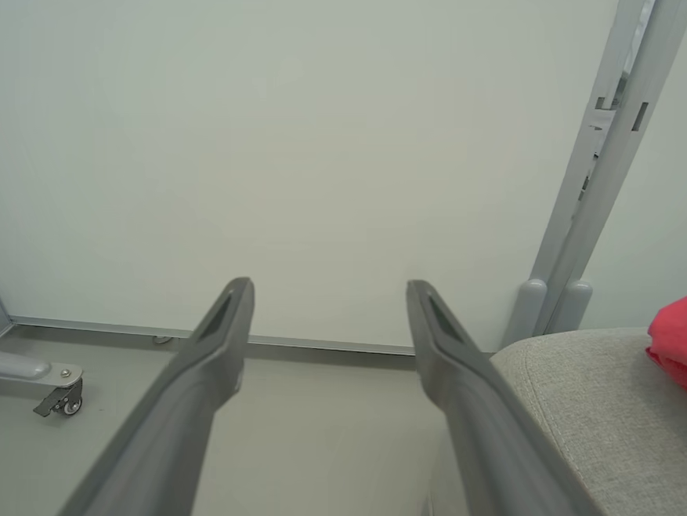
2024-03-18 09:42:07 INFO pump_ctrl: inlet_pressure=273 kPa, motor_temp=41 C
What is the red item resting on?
The red item is on a grey fabric-covered seat.
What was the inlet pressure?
The inlet pressure was 273 kPa.
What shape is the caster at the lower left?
The caster's wheel is round.
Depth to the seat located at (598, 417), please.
26.9 cm
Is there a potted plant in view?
No, there isn't.
